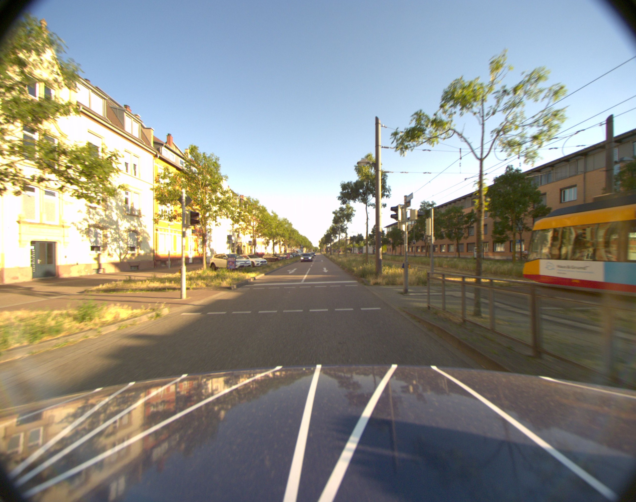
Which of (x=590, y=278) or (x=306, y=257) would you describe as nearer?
(x=590, y=278)

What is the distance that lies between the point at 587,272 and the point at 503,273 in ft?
24.9

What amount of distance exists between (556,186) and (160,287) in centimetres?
4658

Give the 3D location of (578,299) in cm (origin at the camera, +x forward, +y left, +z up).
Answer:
(743, -862, -154)

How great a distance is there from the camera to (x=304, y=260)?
36.7m

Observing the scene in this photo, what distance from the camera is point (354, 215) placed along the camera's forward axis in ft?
97.6

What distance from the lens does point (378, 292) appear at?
8628mm

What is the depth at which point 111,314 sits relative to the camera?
19.9 ft

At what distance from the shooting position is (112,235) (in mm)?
18478

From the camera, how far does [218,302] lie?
26.1ft

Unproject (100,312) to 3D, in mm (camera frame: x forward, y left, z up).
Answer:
(4900, 4808, -1300)

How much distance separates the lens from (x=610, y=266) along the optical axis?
697 centimetres

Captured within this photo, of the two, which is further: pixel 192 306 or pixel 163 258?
pixel 163 258

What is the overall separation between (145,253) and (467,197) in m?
58.9

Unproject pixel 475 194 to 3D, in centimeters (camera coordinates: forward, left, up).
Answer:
(494, -347, 130)

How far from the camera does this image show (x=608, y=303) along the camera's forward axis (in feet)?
22.7

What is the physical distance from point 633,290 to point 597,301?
82 centimetres

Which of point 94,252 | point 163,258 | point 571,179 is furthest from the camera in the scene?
point 571,179

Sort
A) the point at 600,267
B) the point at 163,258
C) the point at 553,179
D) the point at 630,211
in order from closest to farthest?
the point at 630,211
the point at 600,267
the point at 163,258
the point at 553,179

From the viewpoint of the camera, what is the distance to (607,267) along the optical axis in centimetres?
705

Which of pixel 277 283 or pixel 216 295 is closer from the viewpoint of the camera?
pixel 216 295

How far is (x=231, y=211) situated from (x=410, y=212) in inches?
520

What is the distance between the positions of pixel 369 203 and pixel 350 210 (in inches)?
539
